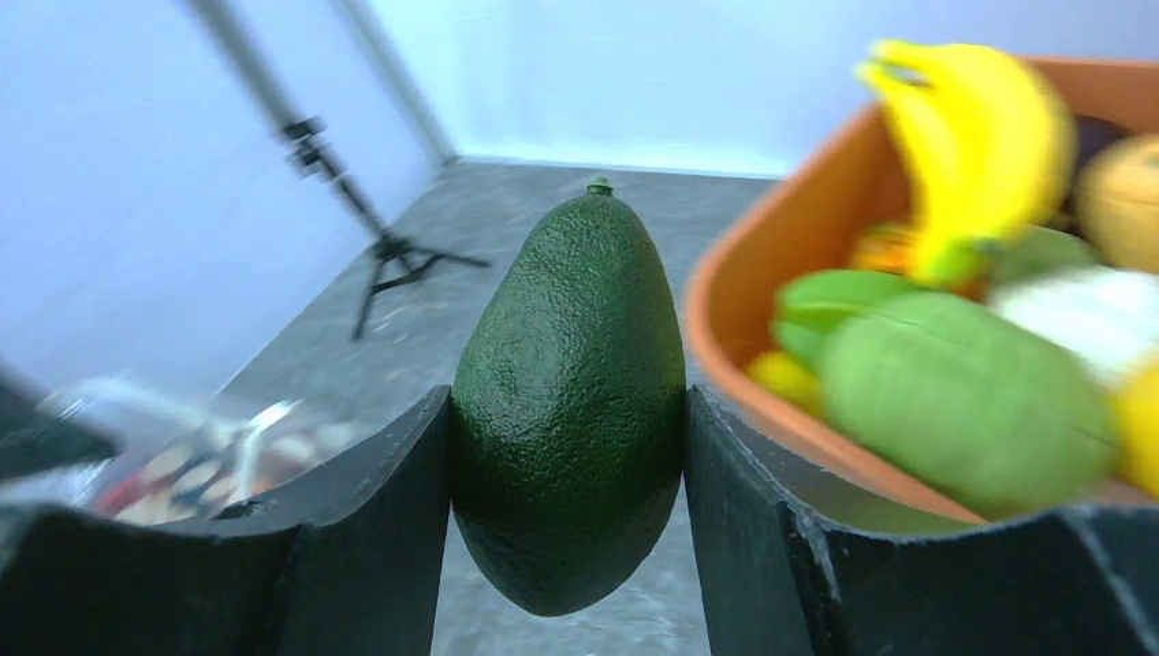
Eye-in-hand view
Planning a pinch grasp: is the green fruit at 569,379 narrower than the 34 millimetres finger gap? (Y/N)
N

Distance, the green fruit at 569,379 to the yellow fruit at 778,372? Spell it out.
Two hundred nineteen millimetres

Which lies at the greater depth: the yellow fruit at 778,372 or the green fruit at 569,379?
The yellow fruit

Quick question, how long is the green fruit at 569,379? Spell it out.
Ninety-seven millimetres

